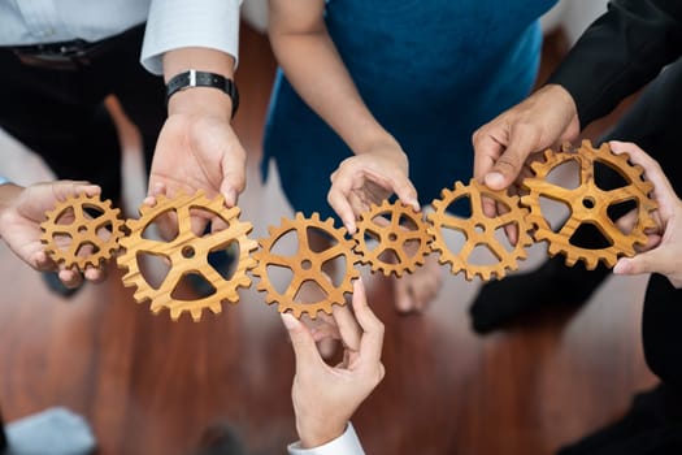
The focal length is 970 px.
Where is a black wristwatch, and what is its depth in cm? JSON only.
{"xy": [203, 82], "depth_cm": 92.8}
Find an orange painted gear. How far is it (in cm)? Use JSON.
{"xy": [187, 255], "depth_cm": 88.4}
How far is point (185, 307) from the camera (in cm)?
81.4
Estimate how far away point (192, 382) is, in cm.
131.0
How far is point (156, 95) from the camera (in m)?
1.109
